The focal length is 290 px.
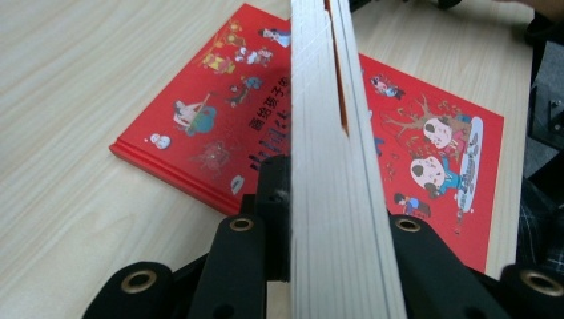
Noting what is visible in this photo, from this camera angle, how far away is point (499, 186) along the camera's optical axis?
213 millimetres

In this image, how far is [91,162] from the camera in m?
0.188

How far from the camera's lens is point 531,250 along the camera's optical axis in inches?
10.87

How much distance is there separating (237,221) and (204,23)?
240 millimetres

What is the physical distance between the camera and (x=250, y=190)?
181 mm

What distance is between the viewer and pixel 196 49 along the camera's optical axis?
0.244 meters

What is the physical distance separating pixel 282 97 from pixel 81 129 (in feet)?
0.469

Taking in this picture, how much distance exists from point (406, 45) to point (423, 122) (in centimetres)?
9.8

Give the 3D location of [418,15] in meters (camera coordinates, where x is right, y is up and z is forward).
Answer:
(0.144, 0.151, 0.300)

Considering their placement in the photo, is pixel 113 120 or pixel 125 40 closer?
pixel 113 120

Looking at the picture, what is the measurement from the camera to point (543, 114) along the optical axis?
3.674 ft

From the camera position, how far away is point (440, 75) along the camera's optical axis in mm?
263

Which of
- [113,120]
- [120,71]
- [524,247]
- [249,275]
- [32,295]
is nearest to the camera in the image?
[249,275]

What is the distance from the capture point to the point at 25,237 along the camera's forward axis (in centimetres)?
16.4

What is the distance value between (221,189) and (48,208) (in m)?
0.104

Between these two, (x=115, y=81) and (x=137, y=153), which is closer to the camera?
(x=137, y=153)

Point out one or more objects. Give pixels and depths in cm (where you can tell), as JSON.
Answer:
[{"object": "book", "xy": [333, 165]}, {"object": "red cover", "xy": [266, 108], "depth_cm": 21.1}]

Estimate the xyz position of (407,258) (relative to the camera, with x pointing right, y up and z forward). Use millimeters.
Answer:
(27, -21, 62)
